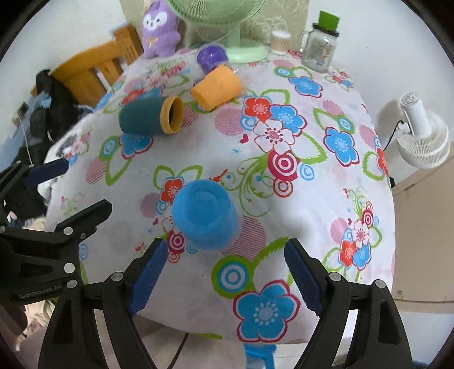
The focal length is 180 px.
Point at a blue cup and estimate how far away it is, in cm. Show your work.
Location: (204, 213)
Endpoints: (179, 228), (232, 203)
Size in the image = sqrt((232 - 179)^2 + (228 - 203)^2) = 59 px
Physical size ≈ 5.1 cm
Distance from the camera = focal length * physical size / size in the image = 180 * 5.1 / 59 = 15.6 cm
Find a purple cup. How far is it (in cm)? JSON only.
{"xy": [212, 55], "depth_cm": 28.4}
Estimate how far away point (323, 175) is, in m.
0.240
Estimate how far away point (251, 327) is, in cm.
17.5
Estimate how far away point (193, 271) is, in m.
0.205
